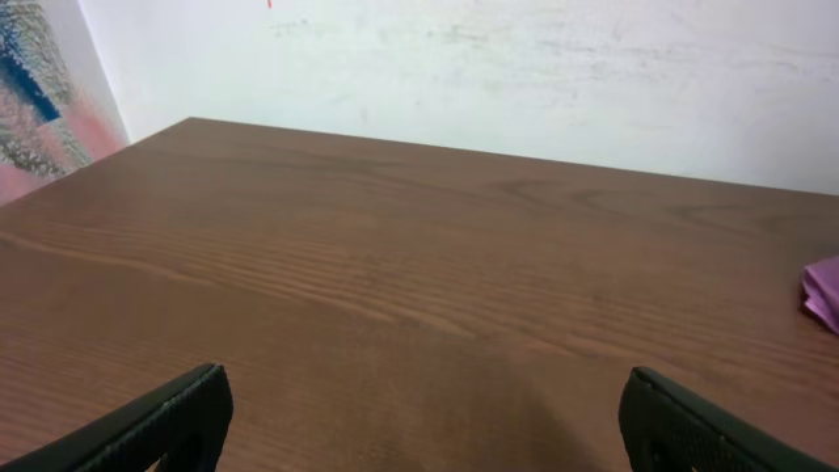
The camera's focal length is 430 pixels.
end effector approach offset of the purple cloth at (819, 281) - 24 cm
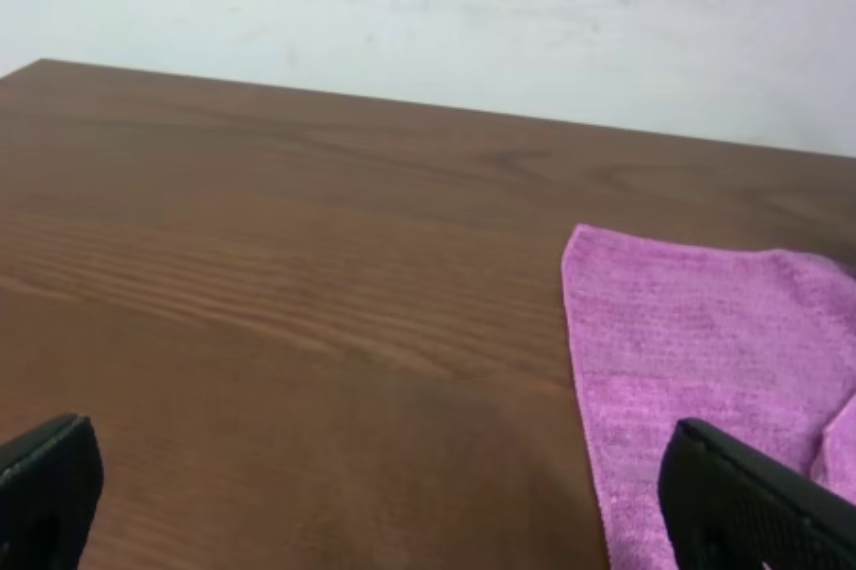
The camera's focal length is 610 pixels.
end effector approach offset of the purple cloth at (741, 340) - 22 cm
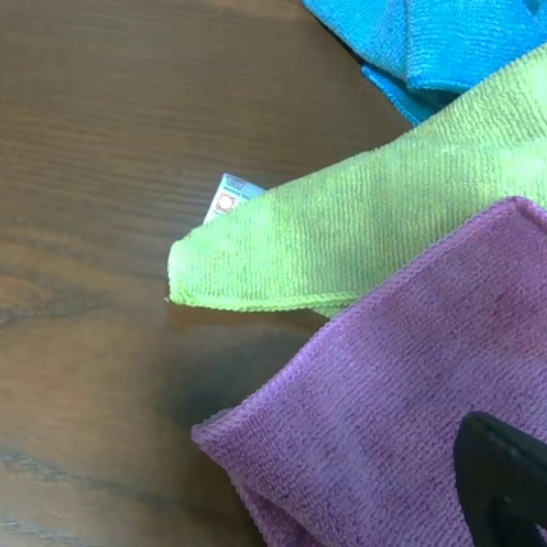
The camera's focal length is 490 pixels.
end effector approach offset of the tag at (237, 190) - 14 cm
